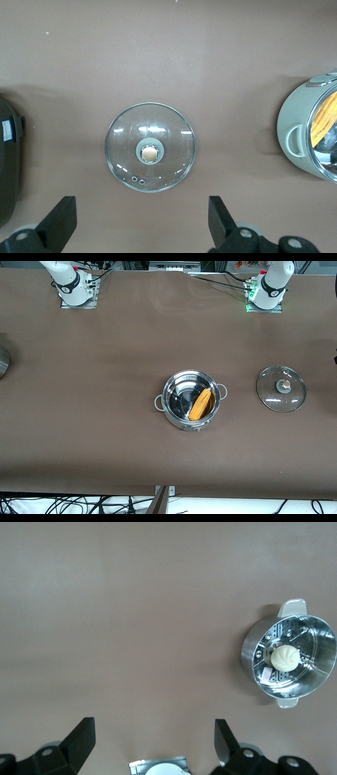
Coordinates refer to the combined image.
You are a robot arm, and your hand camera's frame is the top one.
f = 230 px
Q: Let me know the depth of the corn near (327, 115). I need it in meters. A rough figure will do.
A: 0.50m from the camera.
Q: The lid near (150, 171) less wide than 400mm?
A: Yep
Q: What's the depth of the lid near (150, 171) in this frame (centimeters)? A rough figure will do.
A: I'd say 60cm.
